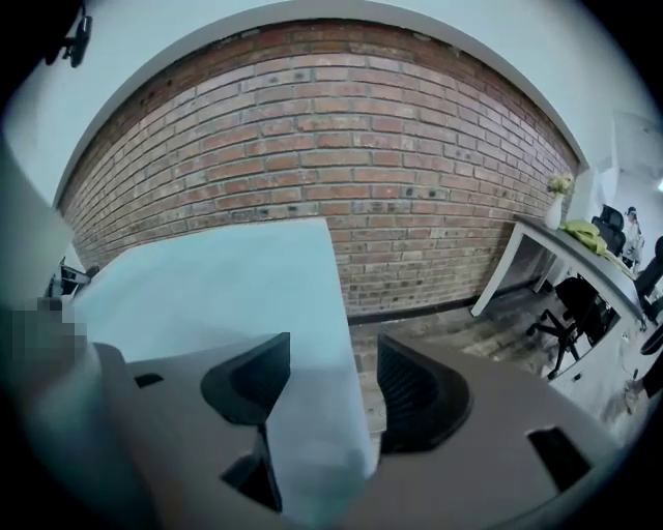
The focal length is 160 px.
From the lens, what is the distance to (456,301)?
94.8cm

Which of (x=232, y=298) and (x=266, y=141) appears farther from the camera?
(x=266, y=141)

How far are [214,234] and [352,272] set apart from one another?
57.4cm

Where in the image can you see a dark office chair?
(565, 311)

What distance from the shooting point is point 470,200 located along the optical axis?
1.832 ft

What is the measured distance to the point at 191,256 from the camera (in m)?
0.260

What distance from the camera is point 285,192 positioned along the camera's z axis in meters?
0.526

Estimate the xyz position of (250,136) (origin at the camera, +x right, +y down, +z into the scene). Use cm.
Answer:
(-27.8, -42.7, 40.8)

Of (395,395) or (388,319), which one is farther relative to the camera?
(388,319)

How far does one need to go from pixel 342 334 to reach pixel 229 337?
0.336ft

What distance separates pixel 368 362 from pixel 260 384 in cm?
92.6

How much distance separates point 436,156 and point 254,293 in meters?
0.724

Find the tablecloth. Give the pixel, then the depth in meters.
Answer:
(206, 278), 0.196 meters

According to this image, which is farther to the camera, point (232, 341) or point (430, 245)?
point (430, 245)

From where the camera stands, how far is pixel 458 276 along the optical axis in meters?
0.815

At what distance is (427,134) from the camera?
42.4 centimetres

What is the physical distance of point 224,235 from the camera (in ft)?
1.110

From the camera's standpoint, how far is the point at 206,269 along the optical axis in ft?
0.709

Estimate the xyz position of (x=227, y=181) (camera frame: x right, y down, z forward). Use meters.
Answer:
(-0.390, -0.300, 0.481)
